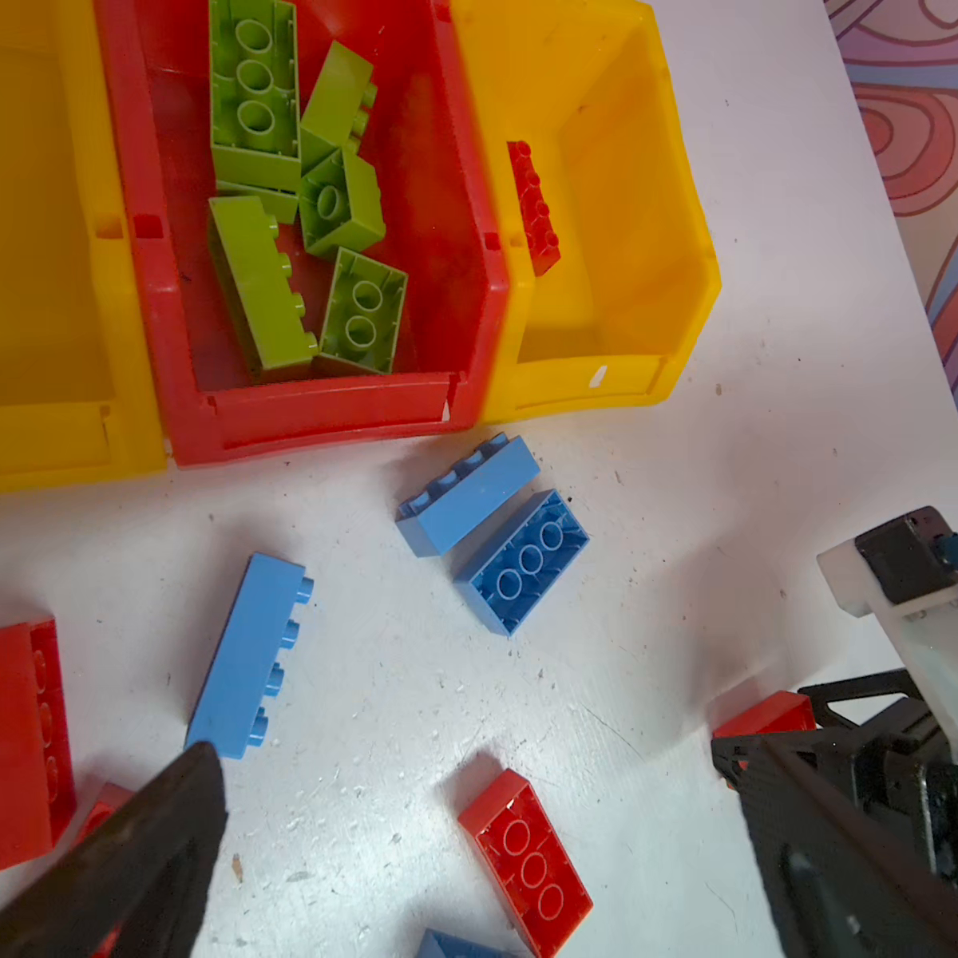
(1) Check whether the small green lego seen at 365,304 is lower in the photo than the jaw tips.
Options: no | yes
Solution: no
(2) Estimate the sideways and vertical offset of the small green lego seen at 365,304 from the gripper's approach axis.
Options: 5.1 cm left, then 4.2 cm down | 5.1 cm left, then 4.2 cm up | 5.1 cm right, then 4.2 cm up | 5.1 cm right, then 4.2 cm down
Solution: 5.1 cm left, then 4.2 cm up
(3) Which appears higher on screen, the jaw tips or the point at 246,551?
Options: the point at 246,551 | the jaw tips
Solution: the point at 246,551
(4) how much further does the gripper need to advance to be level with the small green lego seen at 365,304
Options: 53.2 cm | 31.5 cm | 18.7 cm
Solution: 18.7 cm
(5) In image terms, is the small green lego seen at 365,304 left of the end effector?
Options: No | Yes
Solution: Yes
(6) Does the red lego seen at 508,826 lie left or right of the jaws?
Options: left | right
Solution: right
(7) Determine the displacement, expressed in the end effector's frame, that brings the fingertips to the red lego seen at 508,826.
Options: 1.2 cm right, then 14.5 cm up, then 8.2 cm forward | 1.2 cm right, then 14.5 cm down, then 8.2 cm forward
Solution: 1.2 cm right, then 14.5 cm down, then 8.2 cm forward
